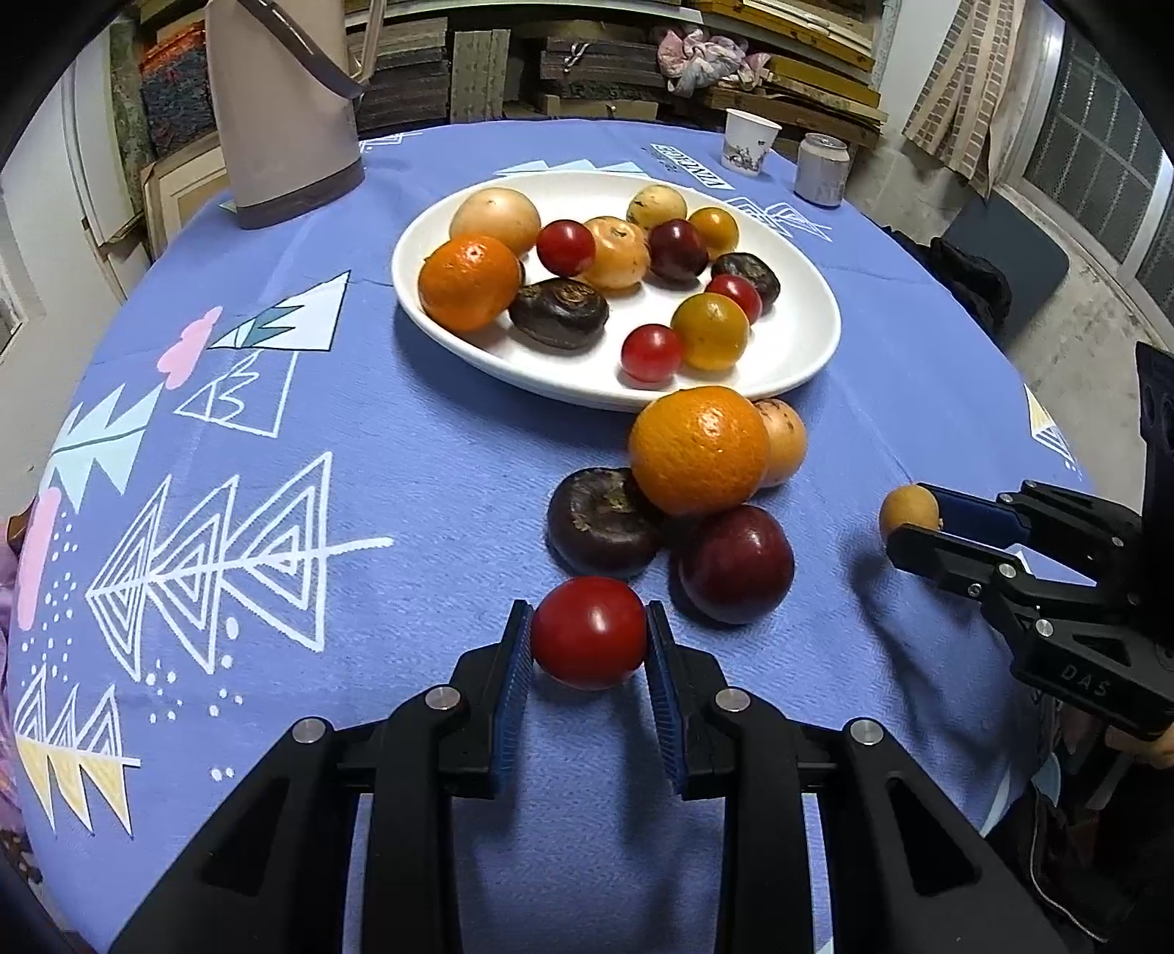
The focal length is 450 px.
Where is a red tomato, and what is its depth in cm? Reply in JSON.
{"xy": [589, 633], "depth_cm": 10.3}
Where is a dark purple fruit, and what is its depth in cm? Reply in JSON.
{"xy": [602, 523], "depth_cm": 14.7}
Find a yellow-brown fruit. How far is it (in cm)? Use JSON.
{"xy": [908, 511], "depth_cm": 14.0}
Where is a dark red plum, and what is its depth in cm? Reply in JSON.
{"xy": [736, 563], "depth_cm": 13.2}
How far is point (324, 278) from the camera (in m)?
0.250
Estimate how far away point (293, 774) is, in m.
0.052
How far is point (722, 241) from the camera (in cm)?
25.1
